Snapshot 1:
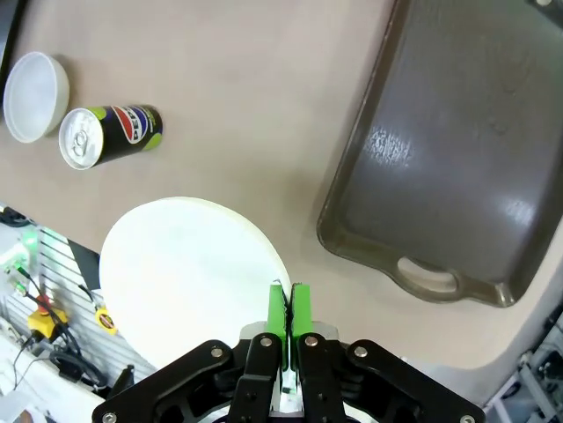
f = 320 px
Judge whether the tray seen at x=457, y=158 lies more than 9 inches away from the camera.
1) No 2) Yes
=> 2
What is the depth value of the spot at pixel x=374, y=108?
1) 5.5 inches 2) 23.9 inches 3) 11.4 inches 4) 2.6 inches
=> 3
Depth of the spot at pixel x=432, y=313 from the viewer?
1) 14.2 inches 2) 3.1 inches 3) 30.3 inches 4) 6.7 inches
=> 1
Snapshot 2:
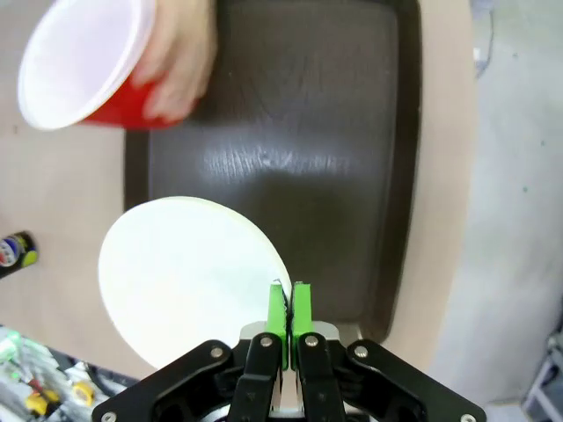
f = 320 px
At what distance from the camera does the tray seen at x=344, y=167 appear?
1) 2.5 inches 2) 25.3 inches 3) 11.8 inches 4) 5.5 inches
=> 3
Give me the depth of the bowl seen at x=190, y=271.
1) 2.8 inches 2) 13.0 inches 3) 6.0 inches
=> 3
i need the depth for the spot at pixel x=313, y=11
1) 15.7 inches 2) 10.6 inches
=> 2
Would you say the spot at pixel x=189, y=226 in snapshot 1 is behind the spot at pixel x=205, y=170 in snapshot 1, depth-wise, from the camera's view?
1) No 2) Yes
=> 1
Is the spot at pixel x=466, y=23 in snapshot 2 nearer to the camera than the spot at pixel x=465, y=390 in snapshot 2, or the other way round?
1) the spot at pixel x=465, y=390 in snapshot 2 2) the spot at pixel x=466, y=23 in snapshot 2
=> 2
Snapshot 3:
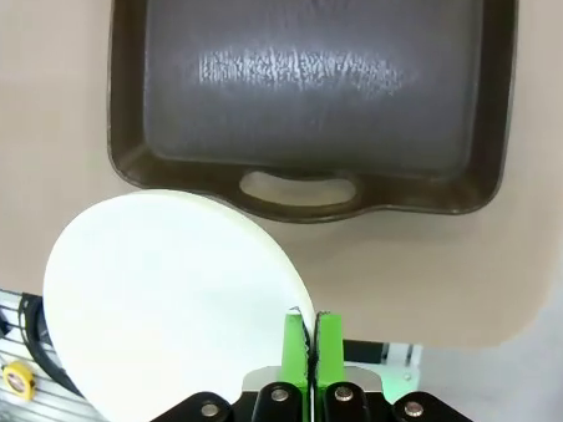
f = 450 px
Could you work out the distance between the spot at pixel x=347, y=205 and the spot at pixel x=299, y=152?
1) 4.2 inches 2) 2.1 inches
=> 2
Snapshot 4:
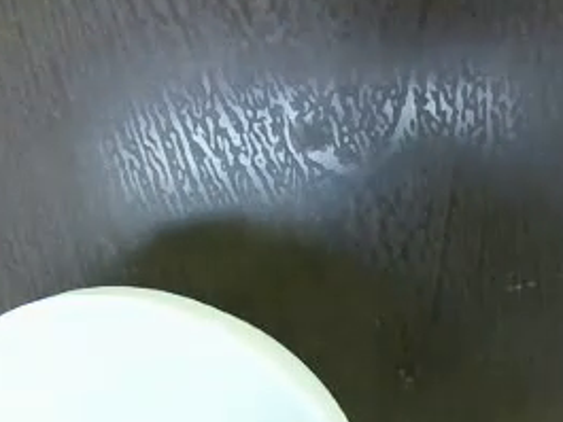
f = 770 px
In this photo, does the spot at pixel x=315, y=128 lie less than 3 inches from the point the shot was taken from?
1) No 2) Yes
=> 1
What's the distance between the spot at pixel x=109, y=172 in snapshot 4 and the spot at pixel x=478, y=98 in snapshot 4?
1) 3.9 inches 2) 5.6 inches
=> 1
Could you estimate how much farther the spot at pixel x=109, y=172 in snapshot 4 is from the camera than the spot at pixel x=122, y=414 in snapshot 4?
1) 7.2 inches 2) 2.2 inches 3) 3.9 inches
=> 2
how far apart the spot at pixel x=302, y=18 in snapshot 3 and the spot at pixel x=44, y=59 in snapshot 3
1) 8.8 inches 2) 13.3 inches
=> 1
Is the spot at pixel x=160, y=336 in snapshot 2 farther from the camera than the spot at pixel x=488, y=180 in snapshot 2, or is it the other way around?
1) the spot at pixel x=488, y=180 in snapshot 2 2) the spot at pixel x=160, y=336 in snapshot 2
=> 1
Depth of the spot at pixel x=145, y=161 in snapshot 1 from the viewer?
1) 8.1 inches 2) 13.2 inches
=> 2
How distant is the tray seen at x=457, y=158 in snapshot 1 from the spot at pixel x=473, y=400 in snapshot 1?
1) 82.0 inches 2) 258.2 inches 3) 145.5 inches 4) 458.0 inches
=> 1
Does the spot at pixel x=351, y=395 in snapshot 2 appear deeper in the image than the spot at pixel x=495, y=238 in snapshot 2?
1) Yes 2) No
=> 2
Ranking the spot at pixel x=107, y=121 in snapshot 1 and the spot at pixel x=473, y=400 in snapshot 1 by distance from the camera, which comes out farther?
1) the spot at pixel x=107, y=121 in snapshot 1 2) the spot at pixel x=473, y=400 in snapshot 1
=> 2
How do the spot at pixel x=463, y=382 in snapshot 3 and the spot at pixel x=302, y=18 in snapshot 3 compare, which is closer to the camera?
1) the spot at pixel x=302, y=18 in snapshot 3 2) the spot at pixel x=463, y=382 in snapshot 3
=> 1
